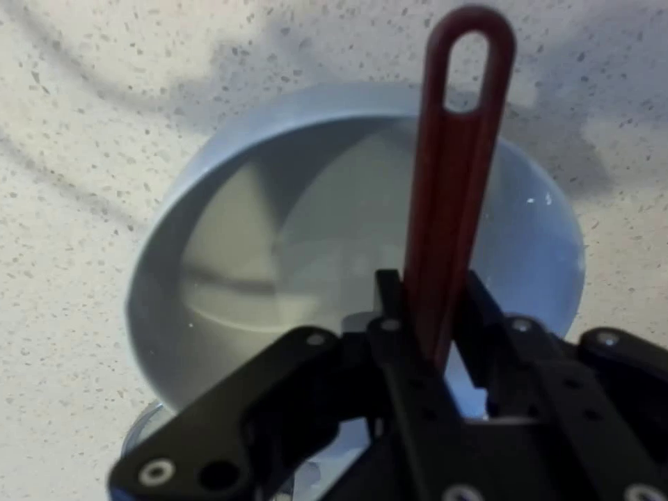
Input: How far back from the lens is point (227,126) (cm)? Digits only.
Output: 20.3
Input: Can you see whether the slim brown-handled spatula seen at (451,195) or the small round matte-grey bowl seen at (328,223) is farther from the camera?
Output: small round matte-grey bowl
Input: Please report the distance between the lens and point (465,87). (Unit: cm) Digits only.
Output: 21.8
